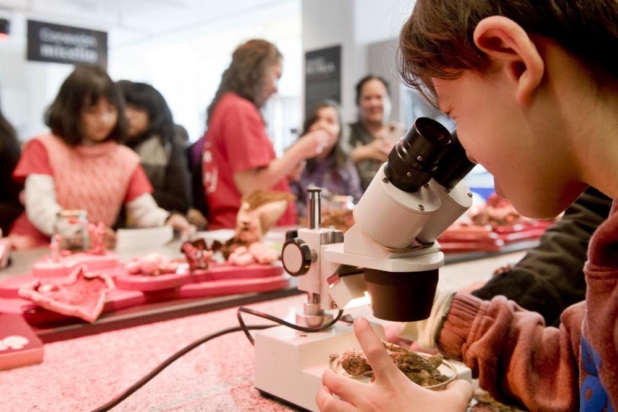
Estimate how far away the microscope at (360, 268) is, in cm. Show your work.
Endpoints: (255, 360), (474, 164)
True size ≈ 33.5 cm
Apparent size = √((474 − 255)² + (360 − 164)²) = 294 px
Focal length ≈ 520 px
Depth = focal length × true size ÷ apparent size = 520 × 33.5 ÷ 294 = 59.3 cm
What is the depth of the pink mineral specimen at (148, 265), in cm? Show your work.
Endpoints: (126, 270), (176, 261)
True size ≈ 11.3 cm
Apparent size = √((176 − 126)² + (270 − 261)²) = 51 px
Depth = focal length × true size ÷ apparent size = 520 × 11.3 ÷ 51 = 115.2 cm
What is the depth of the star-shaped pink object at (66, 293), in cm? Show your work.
Endpoints: (22, 286), (101, 314)
True size ≈ 15.6 cm
Apparent size = √((101 − 22)² + (314 − 286)²) = 84 px
Depth = focal length × true size ÷ apparent size = 520 × 15.6 ÷ 84 = 96.6 cm
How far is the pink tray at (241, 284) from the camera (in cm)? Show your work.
Endpoints: (179, 292), (289, 281)
True size ≈ 25.4 cm
Apparent size = √((289 − 179)² + (292 − 281)²) = 111 px
Depth = focal length × true size ÷ apparent size = 520 × 25.4 ÷ 111 = 119.0 cm
